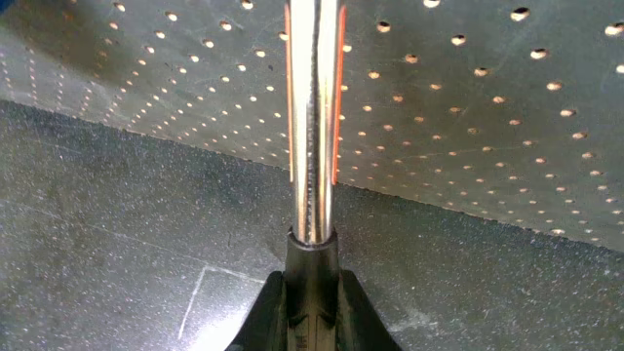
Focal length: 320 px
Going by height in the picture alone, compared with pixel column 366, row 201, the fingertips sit lower.
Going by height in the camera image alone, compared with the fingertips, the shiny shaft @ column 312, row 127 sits higher.
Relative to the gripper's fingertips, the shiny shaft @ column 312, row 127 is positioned 0 mm right, 52 mm up and 10 mm back.
